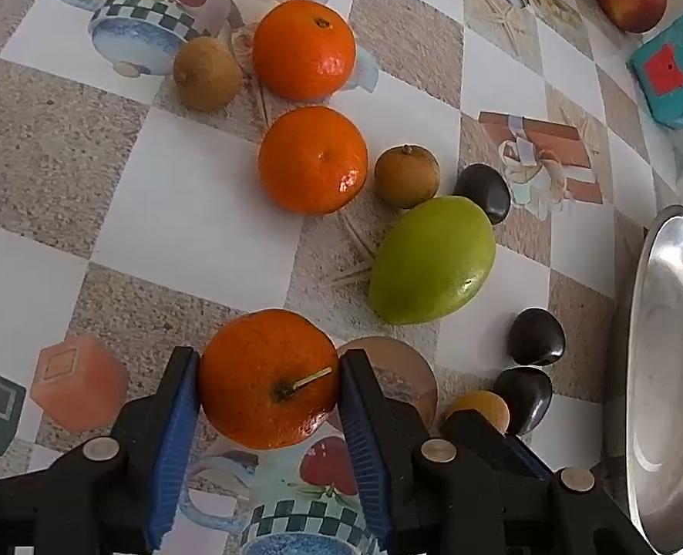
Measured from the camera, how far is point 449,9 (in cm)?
23.3

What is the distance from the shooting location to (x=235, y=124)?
166mm

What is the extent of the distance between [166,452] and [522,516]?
0.066 meters

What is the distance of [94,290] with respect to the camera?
13.3 centimetres

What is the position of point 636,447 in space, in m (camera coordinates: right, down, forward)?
(0.190, 0.109, 0.244)

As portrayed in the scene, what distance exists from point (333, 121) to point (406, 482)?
0.111 meters

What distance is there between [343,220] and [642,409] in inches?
9.25

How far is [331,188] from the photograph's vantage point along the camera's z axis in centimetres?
14.8

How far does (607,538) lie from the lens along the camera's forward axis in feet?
0.205

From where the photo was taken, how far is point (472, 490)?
0.073m

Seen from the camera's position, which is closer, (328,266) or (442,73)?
(328,266)

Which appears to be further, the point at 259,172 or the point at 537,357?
the point at 537,357

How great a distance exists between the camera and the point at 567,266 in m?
0.234

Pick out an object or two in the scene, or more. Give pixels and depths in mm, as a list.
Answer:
- orange tangerine (256, 387): 108 mm

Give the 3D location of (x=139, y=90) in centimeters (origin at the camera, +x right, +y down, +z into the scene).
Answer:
(-7.2, -6.8, 15.1)

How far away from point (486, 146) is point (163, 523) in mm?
211

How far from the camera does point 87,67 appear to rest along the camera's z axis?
0.470 feet

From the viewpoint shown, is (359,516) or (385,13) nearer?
(359,516)
